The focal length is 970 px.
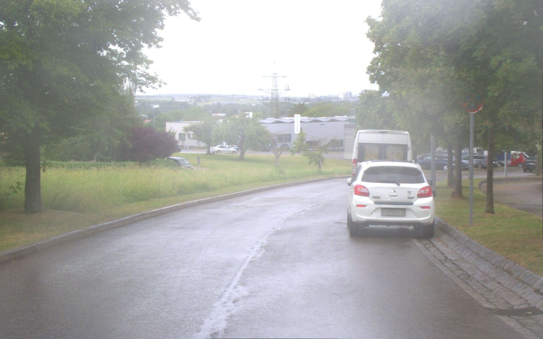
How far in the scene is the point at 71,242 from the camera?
16395mm

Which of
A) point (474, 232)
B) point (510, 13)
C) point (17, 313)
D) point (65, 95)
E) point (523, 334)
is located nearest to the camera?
point (523, 334)

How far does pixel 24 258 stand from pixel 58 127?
21.5 feet

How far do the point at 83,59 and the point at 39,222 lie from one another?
3.33m

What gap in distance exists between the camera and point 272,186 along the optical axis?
42376 mm

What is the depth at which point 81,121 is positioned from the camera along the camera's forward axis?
2027 cm

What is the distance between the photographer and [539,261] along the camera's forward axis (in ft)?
40.1

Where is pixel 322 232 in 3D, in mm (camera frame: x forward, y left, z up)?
(19735, -1084, -1339)

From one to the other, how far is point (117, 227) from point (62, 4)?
222 inches

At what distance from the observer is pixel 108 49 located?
21.5 m

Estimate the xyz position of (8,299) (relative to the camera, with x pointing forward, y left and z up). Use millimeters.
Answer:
(10414, 2811, -1428)

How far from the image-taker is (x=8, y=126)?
66.1 feet

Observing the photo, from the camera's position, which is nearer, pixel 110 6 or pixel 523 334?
pixel 523 334

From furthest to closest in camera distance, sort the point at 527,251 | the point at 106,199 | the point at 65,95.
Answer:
the point at 106,199
the point at 65,95
the point at 527,251

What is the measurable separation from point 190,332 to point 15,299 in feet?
8.75

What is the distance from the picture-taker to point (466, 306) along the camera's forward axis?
33.7 feet

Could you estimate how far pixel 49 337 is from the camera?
833 centimetres

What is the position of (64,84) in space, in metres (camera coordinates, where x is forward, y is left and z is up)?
(18.28, 3.87, 1.53)

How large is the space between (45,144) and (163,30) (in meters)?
3.46

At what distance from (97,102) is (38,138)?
1.45 metres

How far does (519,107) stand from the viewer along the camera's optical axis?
12.3m

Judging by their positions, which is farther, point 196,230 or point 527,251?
point 196,230

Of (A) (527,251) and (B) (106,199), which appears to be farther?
(B) (106,199)
